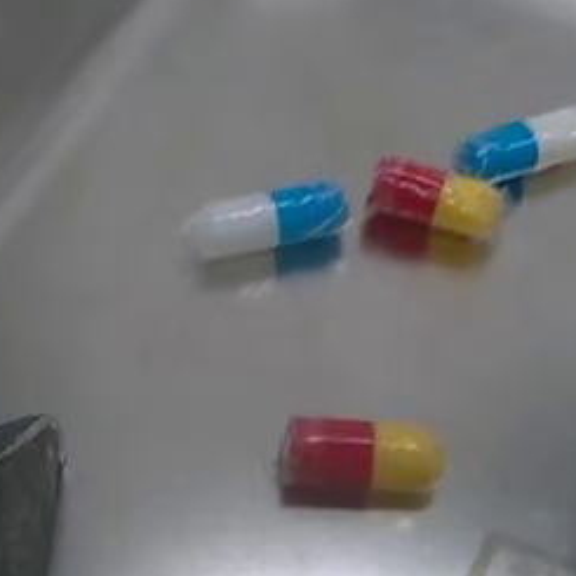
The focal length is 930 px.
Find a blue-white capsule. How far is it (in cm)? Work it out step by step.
Pixel: (295, 215)
Edges: (184, 237), (347, 203)
Size in the image = sqrt((347 - 184)^2 + (237 - 203)^2) = 167 px
Actual size ≈ 2.2 cm
Depth = focal length * actual size / size in the image = 930 * 2.2 / 167 = 12.3 cm
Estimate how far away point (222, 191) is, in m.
0.131
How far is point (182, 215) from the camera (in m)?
0.128
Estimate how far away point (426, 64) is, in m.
0.150
